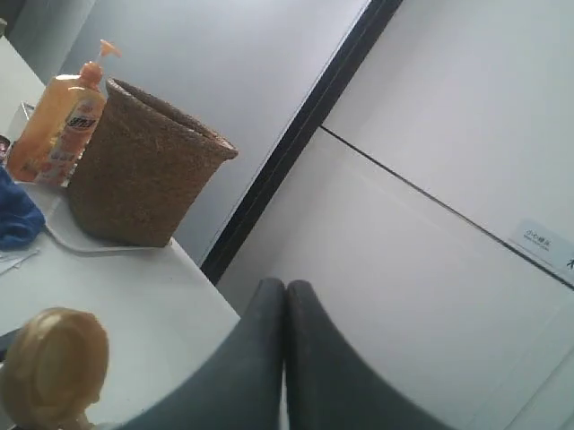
Determine if the brown woven box at [150, 157] sits right or left of the bottle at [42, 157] in the picture. Right
In terms of width, is the brown woven box at [150, 157] smaller than 4 inches? Write 1 for yes and 0 for no. 0
